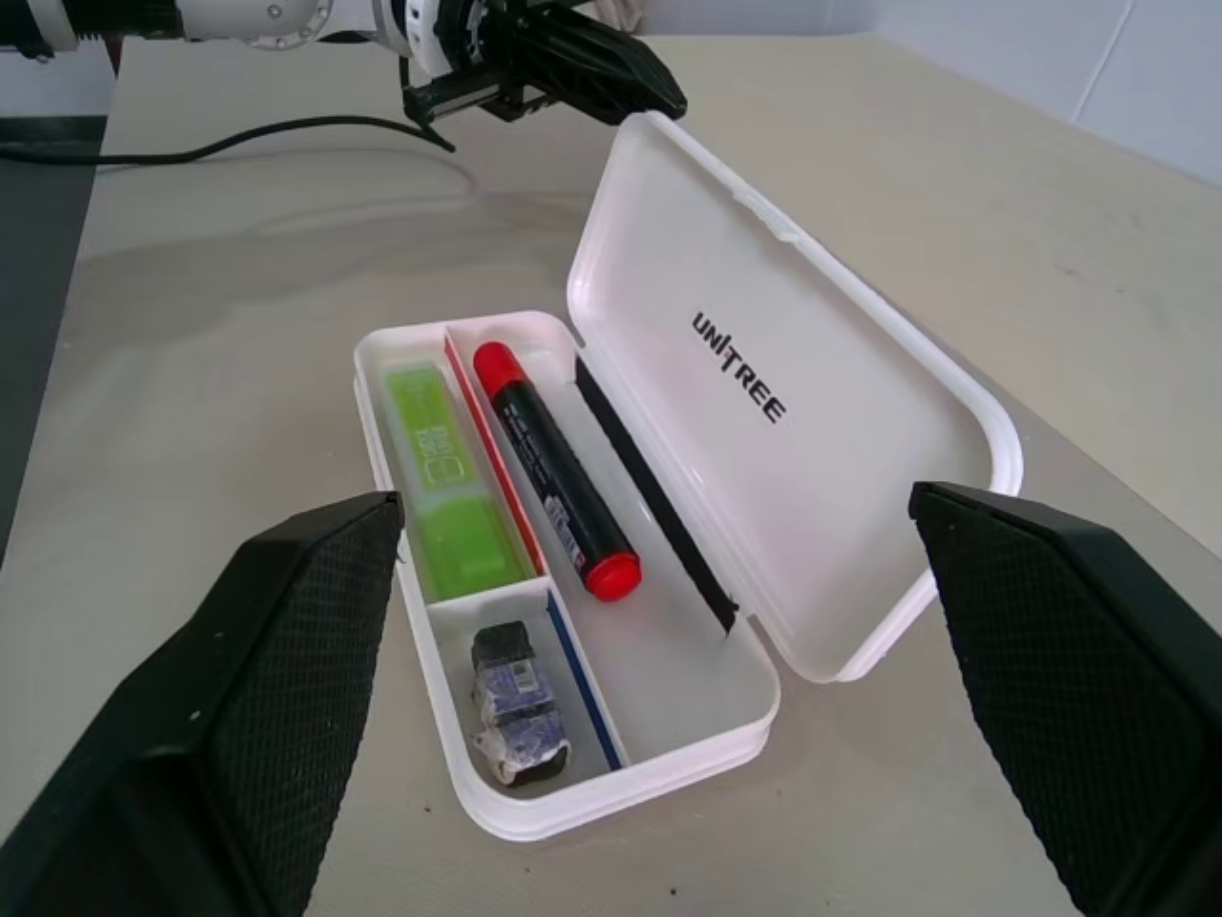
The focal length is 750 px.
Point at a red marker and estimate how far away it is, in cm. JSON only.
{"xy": [600, 553], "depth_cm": 22.3}
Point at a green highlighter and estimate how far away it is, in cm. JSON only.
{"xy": [464, 549], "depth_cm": 22.5}
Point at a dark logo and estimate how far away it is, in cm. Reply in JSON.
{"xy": [718, 339], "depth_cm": 24.6}
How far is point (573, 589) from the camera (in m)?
0.234
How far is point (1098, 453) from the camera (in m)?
0.315
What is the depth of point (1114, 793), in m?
0.064
